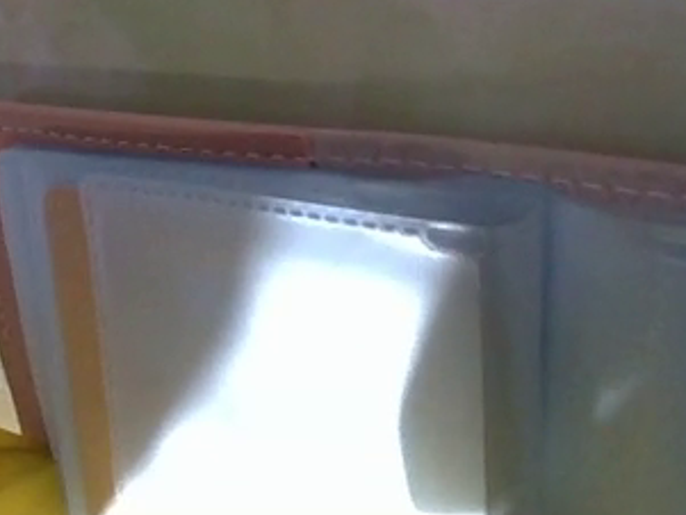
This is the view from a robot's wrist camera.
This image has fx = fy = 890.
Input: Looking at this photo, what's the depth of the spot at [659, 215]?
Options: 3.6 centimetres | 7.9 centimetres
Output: 7.9 centimetres
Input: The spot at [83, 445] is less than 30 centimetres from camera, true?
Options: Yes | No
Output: Yes
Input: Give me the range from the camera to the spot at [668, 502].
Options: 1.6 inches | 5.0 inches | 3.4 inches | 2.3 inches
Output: 3.4 inches
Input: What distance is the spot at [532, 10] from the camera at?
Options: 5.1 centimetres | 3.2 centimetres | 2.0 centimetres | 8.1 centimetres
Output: 8.1 centimetres
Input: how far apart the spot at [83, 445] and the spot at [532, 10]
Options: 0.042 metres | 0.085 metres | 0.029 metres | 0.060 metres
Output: 0.085 metres
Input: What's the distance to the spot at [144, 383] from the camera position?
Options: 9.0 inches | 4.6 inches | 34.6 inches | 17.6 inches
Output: 4.6 inches
